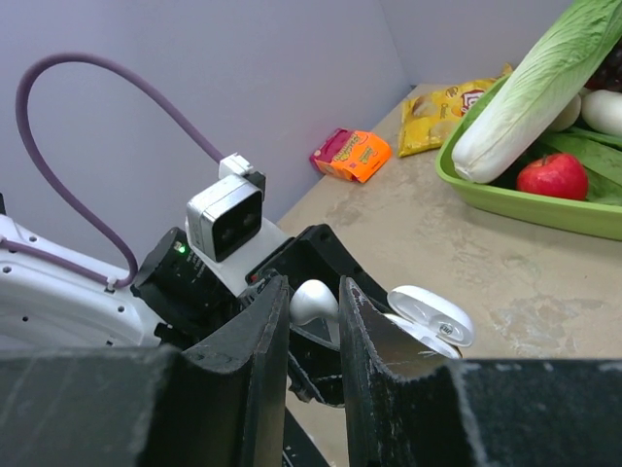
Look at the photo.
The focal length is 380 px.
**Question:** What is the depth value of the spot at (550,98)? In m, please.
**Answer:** Roughly 0.459 meters.

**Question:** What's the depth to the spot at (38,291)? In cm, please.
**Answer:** 30.9 centimeters.

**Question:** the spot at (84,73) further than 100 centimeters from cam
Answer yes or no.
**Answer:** no

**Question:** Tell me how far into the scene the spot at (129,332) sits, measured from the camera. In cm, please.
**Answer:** Its depth is about 32.8 centimeters.

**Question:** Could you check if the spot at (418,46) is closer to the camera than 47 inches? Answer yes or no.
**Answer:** yes

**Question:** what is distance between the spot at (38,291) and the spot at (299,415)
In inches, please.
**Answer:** About 13.4 inches.

